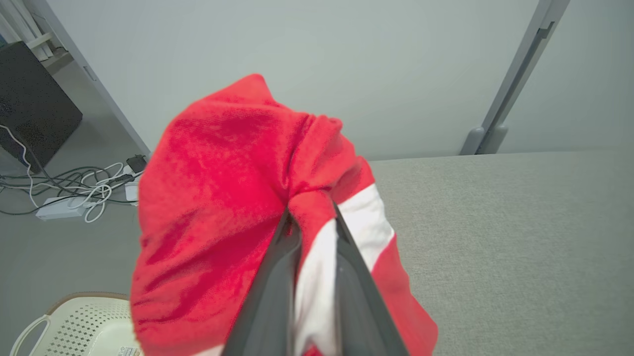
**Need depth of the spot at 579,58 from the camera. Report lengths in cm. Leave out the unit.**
52.5

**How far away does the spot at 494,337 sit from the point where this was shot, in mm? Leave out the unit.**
240

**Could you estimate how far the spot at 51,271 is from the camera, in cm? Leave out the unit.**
77.9

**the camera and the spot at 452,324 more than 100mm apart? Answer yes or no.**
yes

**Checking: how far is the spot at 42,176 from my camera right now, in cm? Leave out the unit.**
105.6

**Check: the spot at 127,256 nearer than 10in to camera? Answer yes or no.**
no

